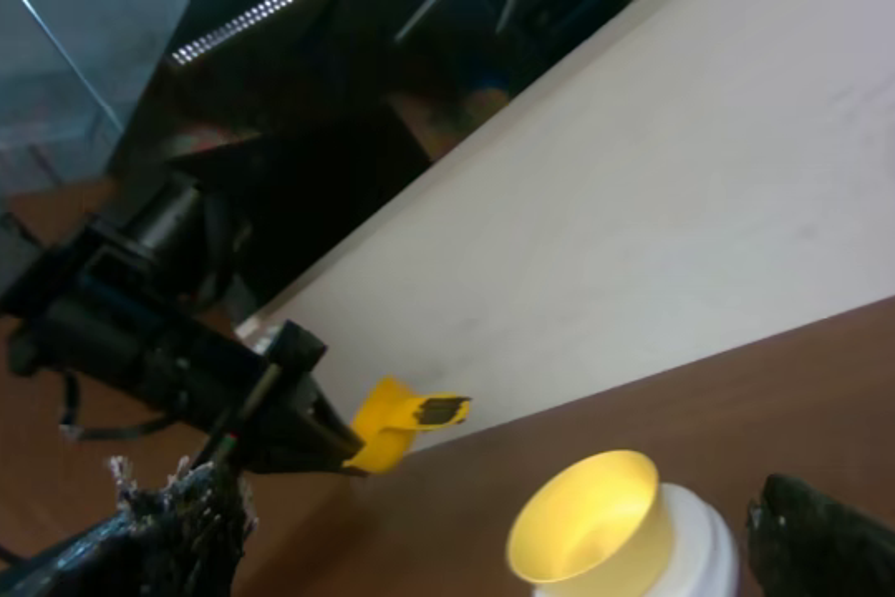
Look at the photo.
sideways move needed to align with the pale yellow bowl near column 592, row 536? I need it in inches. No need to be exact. 3 in right
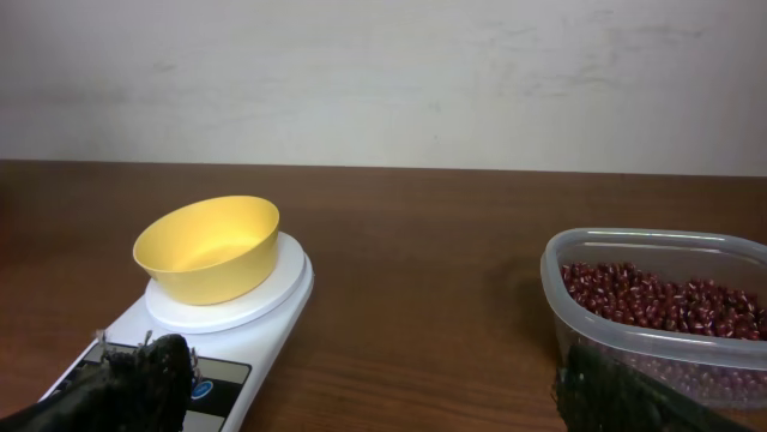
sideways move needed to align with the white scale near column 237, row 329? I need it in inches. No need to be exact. 5 in left
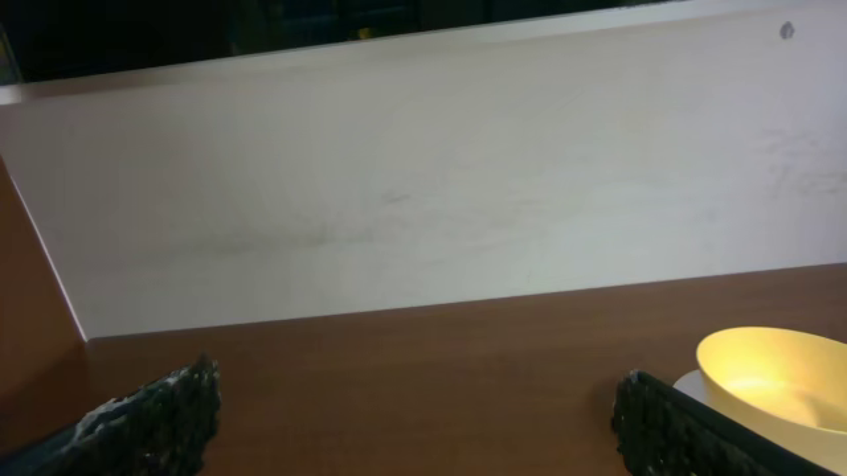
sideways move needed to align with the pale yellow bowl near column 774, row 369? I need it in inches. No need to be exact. 11 in right
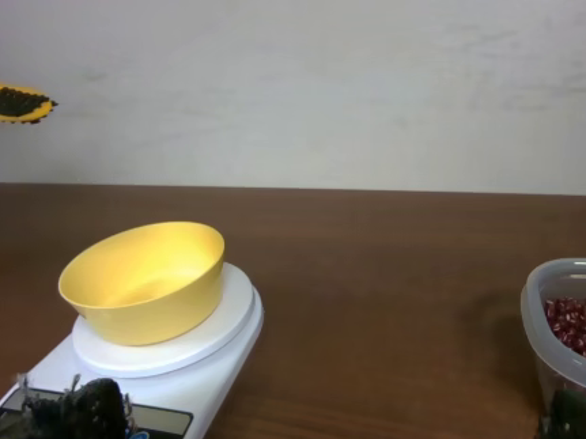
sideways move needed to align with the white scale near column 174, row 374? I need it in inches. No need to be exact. 5 in left
